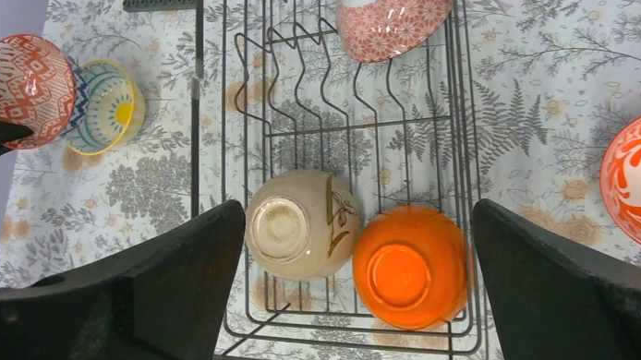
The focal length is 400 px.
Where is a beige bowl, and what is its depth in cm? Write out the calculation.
Pixel: (302, 210)
Opposite edges: (302, 170), (302, 280)
Span in the image = 280 - 170 = 110 px
Physical span: about 10.3 cm
Distance = focal length * physical span / span in the image = 400 * 10.3 / 110 = 37.5 cm
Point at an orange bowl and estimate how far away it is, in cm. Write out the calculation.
Pixel: (408, 254)
Opposite edges: (406, 206), (412, 329)
Span in the image = sqrt((412 - 406)^2 + (329 - 206)^2) = 123 px
Physical span: about 10.6 cm
Distance = focal length * physical span / span in the image = 400 * 10.6 / 123 = 34.5 cm
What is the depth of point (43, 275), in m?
0.57
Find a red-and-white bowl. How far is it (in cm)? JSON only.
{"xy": [25, 80], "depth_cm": 41.9}
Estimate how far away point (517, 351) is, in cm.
10.8
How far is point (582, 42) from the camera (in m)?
0.38
